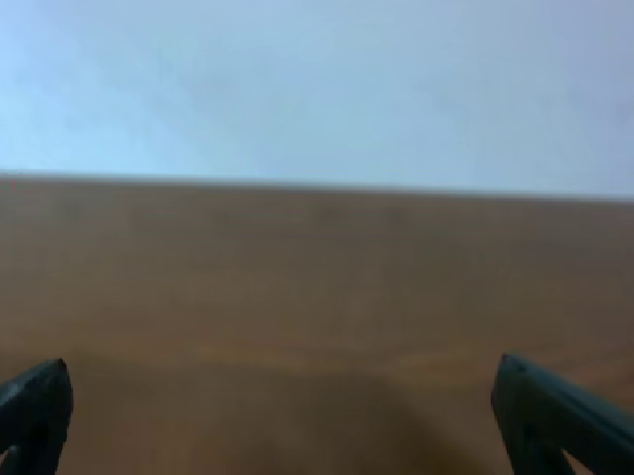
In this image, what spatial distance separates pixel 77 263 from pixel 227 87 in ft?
0.97

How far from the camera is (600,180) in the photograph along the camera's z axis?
2.024ft

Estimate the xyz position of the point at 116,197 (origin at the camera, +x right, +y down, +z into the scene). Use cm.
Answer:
(-27.7, -5.6, 56.9)

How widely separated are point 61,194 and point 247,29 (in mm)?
340

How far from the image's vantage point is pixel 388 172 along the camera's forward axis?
616mm

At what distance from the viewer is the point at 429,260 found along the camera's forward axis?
18.75 inches

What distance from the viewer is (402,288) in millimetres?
429

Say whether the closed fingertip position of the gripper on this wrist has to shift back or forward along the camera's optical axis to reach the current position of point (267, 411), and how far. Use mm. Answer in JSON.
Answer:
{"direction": "forward", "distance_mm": 200}

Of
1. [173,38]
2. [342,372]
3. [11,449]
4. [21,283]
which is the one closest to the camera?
[11,449]

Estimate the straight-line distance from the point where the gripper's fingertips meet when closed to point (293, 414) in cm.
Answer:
21.7

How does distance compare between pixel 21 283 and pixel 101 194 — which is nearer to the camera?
pixel 21 283

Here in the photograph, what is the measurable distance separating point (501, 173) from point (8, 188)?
2.305 ft

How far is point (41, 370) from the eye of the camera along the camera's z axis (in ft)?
0.27

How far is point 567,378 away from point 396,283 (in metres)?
0.16

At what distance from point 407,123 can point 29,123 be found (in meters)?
0.54

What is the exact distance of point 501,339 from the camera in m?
0.38

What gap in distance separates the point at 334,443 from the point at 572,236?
0.42m

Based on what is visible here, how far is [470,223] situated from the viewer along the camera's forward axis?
55.7 cm

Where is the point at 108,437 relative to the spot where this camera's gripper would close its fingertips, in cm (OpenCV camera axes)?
(-12.6, 9.6, 17.1)

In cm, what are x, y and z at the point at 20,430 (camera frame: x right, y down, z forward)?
(-5.4, 3.5, 7.3)

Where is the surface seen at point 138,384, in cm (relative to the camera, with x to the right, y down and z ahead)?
(-13.1, 10.8, 30.4)

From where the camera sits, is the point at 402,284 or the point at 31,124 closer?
the point at 402,284

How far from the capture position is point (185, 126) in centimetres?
58.8

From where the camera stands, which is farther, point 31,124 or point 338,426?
point 31,124

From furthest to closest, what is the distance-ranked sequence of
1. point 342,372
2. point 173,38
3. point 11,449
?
point 173,38, point 342,372, point 11,449

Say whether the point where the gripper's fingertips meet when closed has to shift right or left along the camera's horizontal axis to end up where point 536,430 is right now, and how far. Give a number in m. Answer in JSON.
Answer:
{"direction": "right", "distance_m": 0.050}

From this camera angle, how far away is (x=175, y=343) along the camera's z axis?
342 millimetres
